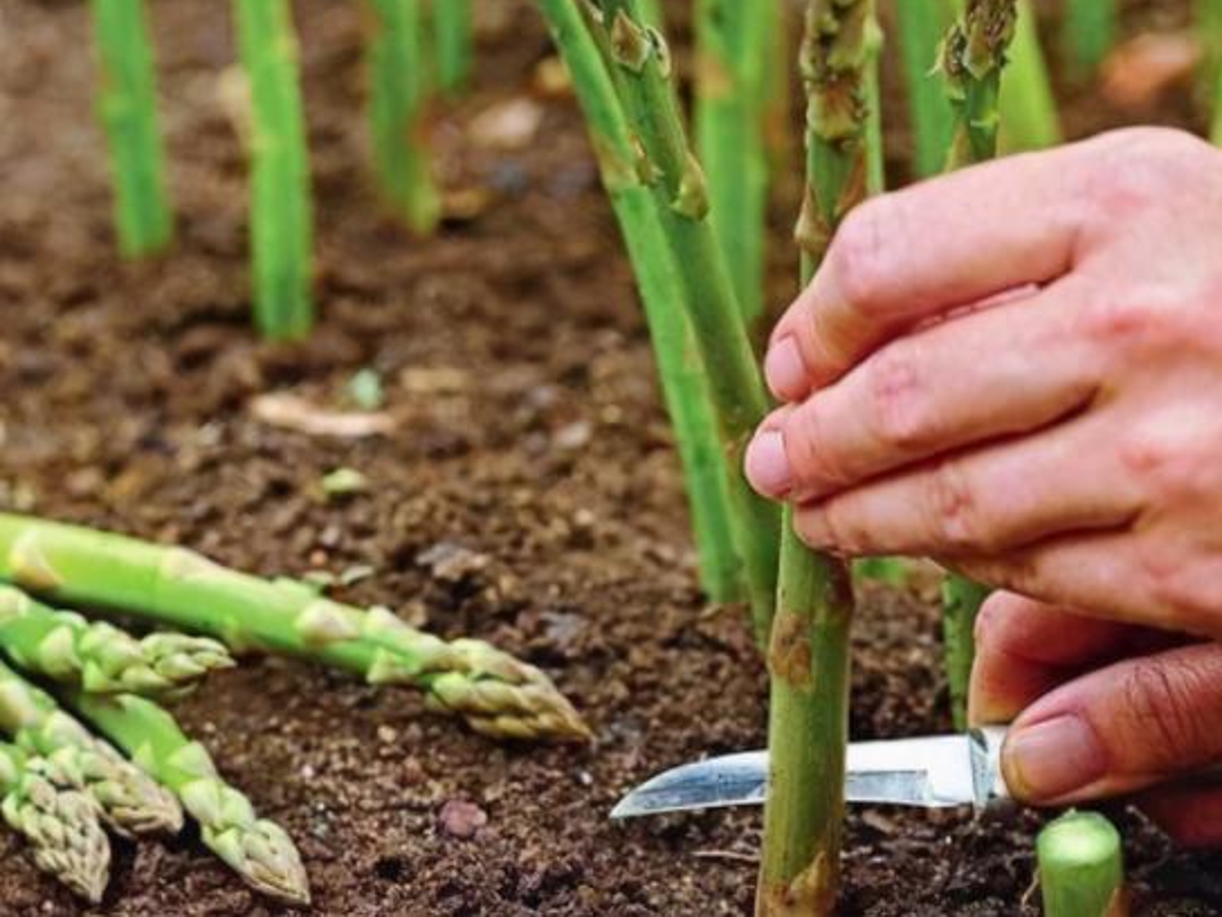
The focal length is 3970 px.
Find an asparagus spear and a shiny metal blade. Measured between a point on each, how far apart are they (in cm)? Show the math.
Asparagus spear: pixel (978, 140), depth ≈ 70.0 cm
Shiny metal blade: pixel (865, 778), depth ≈ 74.1 cm
Difference across the image ≈ 11.8 cm
Depth difference = 74.1 - 70.0 = 4.1 cm
Total distance = sqrt(difference across the image^2 + depth difference^2) = sqrt(11.8^2 + 4.1^2) = 12.5 cm
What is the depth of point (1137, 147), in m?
0.640
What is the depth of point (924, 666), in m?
0.837
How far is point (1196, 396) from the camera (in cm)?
62.7
